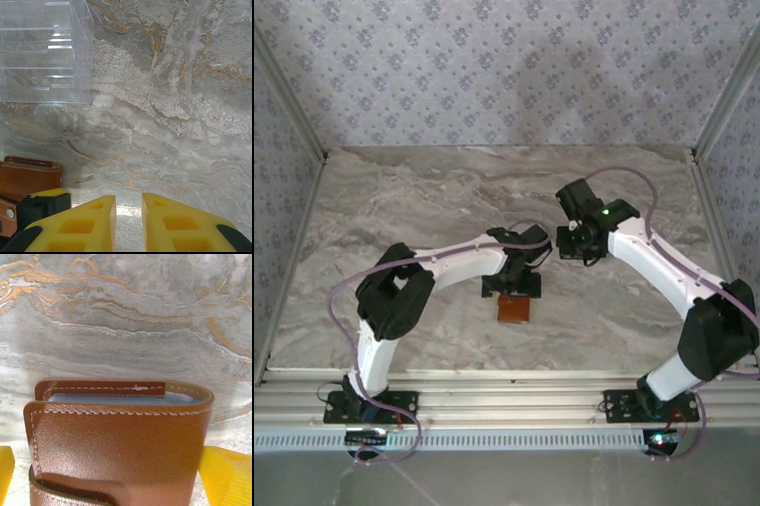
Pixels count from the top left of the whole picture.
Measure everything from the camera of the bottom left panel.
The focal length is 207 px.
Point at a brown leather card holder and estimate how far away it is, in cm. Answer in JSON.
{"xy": [116, 448], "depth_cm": 8.0}
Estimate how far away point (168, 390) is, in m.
0.091
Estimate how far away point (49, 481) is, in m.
0.089
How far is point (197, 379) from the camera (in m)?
0.095
